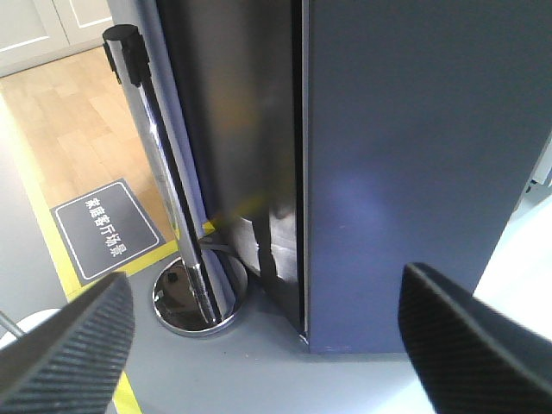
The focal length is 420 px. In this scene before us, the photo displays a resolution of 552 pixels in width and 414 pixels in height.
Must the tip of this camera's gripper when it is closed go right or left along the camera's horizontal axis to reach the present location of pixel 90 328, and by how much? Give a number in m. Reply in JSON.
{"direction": "left", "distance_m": 0.038}

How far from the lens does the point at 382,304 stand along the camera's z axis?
991 millimetres

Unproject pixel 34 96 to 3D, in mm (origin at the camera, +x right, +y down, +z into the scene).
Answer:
(-1292, -515, 2405)

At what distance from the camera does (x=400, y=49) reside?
0.57m

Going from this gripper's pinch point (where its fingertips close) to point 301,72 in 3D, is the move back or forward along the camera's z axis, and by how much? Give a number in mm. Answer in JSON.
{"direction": "forward", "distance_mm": 507}

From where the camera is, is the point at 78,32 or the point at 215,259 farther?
the point at 78,32

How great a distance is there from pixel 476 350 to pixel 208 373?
1.23 meters

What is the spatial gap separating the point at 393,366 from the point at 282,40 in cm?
94.0

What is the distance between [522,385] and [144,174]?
1.86 meters

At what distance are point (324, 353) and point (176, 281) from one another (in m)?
0.51

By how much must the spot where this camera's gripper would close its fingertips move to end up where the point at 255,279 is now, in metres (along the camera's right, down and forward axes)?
(-0.032, 0.270, 1.272)

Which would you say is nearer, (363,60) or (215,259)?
(363,60)

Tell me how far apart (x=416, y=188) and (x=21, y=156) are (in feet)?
6.18

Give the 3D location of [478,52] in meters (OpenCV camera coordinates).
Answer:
(0.281, -0.180, 0.567)

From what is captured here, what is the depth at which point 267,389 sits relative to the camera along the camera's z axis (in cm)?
115.5

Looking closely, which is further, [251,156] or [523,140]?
[251,156]

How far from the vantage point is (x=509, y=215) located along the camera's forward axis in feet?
2.55

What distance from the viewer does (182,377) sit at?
119.6 centimetres

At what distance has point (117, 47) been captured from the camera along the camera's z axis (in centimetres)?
77.3

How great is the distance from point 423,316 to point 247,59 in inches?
27.51

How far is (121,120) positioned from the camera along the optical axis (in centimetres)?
215.3

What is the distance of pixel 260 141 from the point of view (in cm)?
85.1

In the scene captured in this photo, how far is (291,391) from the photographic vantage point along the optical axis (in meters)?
1.15

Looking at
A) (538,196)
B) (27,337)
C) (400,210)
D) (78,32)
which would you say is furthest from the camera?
(78,32)

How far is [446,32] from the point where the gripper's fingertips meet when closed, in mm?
540

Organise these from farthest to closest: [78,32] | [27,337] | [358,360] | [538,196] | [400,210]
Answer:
[78,32] > [538,196] > [358,360] > [400,210] > [27,337]

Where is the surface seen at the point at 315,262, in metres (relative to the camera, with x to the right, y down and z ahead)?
(0.104, 0.156, 0.891)
